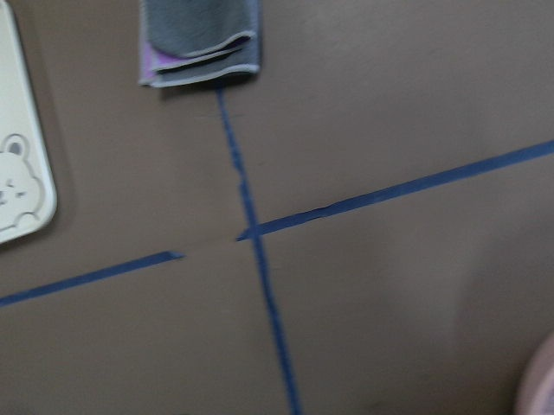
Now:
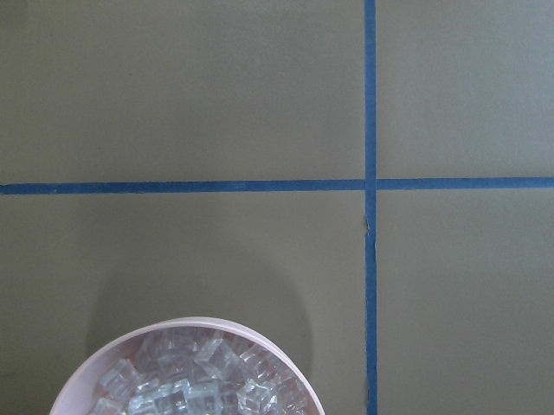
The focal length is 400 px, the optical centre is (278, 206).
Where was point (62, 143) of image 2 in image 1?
[323, 165]
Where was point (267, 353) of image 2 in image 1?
out of view
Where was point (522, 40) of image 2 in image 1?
out of view
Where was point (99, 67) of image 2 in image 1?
[343, 80]
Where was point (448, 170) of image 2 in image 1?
out of view
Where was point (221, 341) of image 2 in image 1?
out of view
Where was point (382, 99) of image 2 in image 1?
out of view
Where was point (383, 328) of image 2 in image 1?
out of view
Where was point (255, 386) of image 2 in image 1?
out of view
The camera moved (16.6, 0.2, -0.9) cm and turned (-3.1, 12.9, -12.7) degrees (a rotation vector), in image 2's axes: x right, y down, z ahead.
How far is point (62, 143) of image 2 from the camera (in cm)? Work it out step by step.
Same point in image 1: (323, 165)
Lens distortion: small
With the camera's turn undone = (323, 165) rotated by (3.1, -12.9, 12.7) degrees = (244, 144)
Parallax in x = 244 - 62 = 182 px
Pixels from centre = 244 - 278 = -34 px
Depth = (focal length * move right - pixels from centre * move ahead) / parallax = (400 * 16.6 - (-34) * (-0.9)) / 182 = (6640 - 30.6) / 182 = 6609.4 / 182 = 36.3 cm
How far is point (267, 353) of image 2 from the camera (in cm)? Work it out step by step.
Same point in image 1: out of view, so can't triangulate
Depth ≈ 31.4 cm
